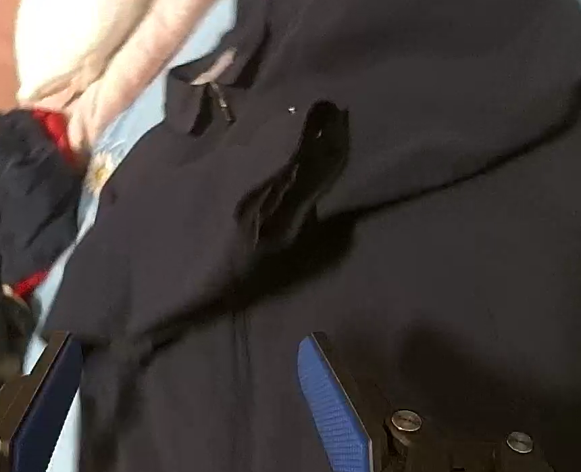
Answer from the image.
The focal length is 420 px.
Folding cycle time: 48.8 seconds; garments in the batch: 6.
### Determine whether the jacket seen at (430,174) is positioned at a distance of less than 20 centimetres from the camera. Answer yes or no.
Yes.

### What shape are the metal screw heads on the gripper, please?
Round

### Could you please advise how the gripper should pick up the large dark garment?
Pinch a fold of fabric gently

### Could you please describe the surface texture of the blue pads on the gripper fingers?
Finely ridged

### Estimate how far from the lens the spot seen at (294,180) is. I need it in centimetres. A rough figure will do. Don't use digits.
Twenty centimetres.

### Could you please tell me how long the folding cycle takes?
48.8 seconds

